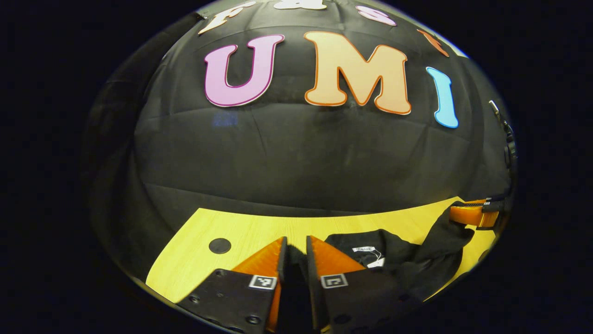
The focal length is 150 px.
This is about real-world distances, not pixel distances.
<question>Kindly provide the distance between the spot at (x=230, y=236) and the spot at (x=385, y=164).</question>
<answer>46.1 cm</answer>
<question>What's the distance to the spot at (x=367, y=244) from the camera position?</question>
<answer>24.4 cm</answer>
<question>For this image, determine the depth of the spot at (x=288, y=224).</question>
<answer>31.9 cm</answer>
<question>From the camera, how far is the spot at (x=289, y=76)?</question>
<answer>31.9 cm</answer>
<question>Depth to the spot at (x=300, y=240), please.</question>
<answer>26.9 cm</answer>
